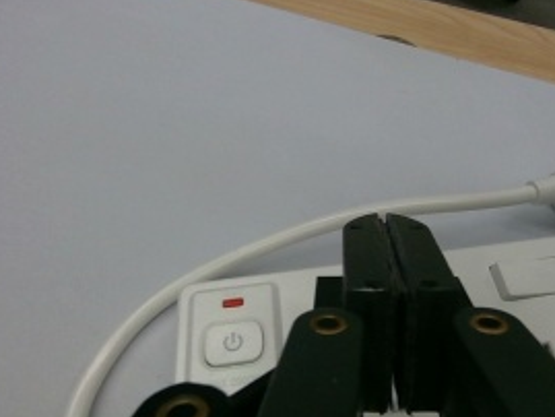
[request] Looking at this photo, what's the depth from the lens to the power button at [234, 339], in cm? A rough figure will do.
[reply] Roughly 14 centimeters from the viewpoint.
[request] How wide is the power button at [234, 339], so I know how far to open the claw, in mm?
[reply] 17 millimeters
